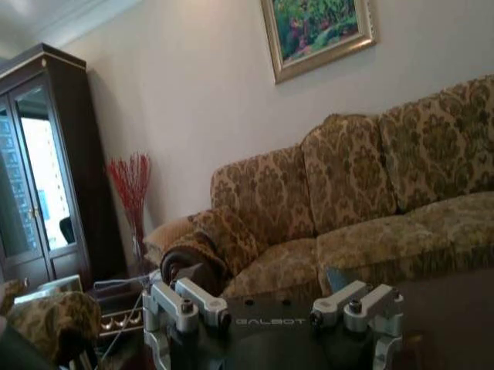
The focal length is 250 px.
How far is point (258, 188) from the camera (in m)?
1.806
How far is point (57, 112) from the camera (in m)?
2.065
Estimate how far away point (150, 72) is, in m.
2.303
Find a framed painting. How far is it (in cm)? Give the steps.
Pixel: (311, 32)
Opposite edges: (269, 41), (371, 23)
Apparent size = √((371 − 269)² + (41 − 23)²) = 104 px
Actual size ≈ 76.1 cm
Depth = focal length × actual size ÷ apparent size = 250 × 76.1 ÷ 104 = 182.9 cm
